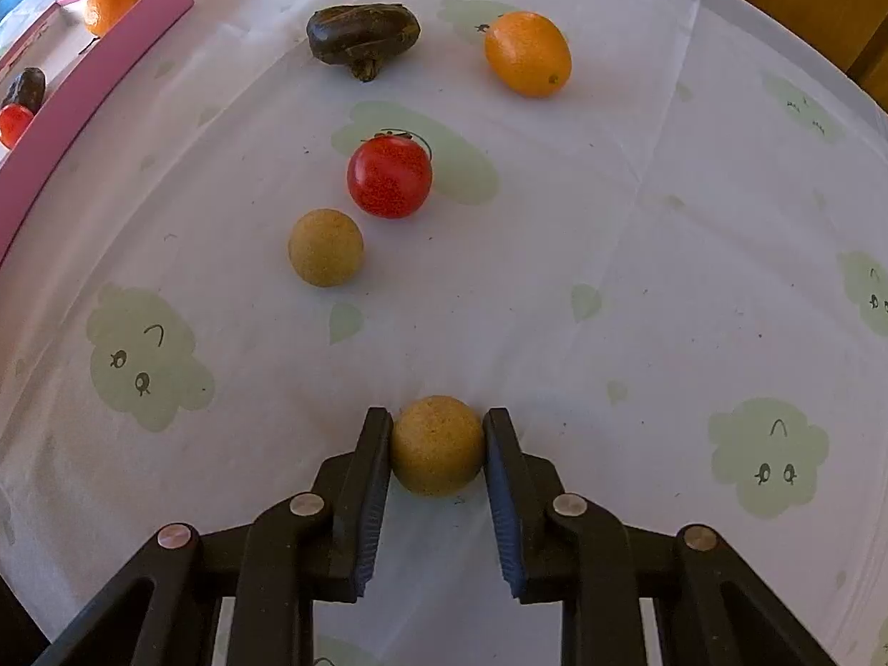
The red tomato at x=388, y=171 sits 5.2 inches from the camera.
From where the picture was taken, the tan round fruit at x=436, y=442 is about 4.1 inches away.
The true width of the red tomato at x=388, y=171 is 1.1 inches.
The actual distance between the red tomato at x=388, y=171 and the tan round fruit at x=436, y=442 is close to 3.2 inches.
